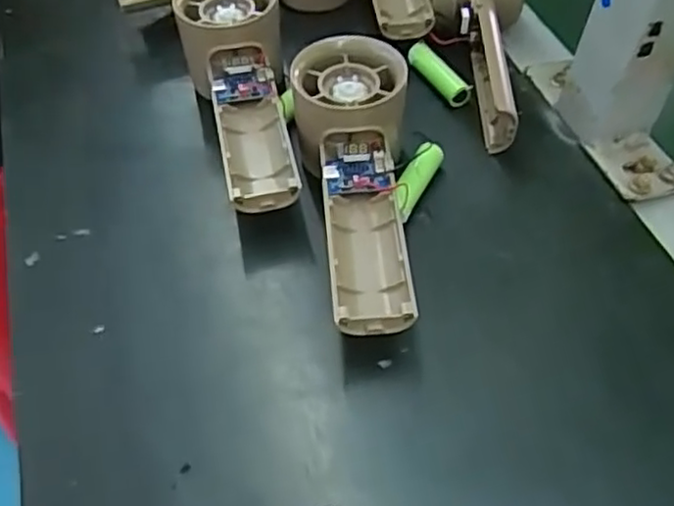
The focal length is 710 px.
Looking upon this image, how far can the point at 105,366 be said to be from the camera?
1.024 feet

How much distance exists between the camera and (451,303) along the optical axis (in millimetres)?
325

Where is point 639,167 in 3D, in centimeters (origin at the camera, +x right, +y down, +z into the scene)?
(15.8, -4.5, 36.4)

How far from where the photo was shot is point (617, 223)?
348 millimetres

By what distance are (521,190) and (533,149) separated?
3.2 cm

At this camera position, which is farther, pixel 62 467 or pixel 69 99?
pixel 69 99

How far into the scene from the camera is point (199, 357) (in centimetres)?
31.3

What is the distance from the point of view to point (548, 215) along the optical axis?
13.88 inches

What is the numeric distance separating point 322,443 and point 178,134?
20.4cm

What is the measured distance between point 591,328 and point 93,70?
0.35 metres

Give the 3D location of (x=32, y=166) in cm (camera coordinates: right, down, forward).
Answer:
(-17.0, -4.8, 39.8)

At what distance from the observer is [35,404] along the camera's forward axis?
0.30 metres

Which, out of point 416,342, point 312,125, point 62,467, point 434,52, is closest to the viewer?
point 62,467

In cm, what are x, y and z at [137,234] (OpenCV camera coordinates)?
(-10.1, -0.9, 35.9)

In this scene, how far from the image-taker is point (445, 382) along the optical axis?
11.93 inches

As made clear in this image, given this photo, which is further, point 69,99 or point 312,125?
point 69,99

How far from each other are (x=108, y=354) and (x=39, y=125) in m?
0.18

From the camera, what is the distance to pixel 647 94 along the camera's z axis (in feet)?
1.17

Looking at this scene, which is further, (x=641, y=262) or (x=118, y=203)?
(x=118, y=203)

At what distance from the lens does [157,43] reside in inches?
18.08

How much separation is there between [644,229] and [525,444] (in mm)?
131

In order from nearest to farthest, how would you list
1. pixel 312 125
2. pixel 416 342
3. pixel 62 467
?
pixel 62 467 → pixel 416 342 → pixel 312 125

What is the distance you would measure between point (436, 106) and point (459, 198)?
7.1 cm
